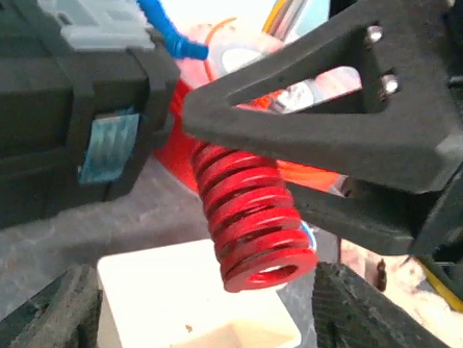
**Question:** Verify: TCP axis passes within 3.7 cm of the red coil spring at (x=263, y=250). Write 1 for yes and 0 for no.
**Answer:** 1

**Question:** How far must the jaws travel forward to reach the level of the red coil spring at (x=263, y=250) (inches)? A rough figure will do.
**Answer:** 1

